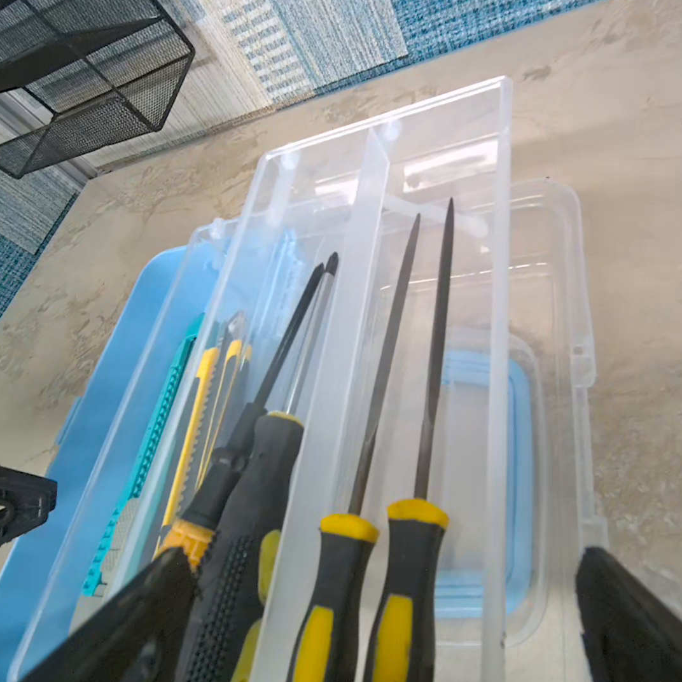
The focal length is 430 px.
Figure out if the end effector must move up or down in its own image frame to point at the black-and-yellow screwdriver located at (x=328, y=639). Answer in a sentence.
In the camera picture, the vertical way to aim at the black-and-yellow screwdriver located at (x=328, y=639) is down.

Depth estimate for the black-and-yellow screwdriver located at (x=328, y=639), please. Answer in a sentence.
The black-and-yellow screwdriver located at (x=328, y=639) appears at a camera distance of 10.5 cm.

